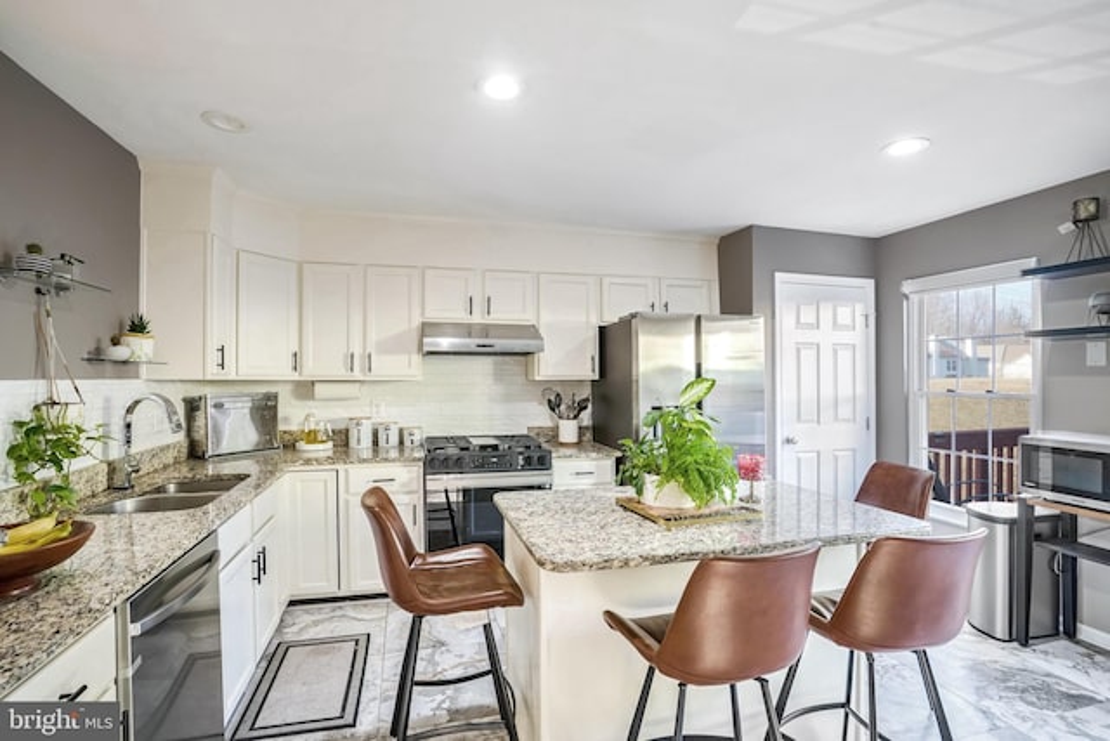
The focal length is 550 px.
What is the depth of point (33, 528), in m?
1.460
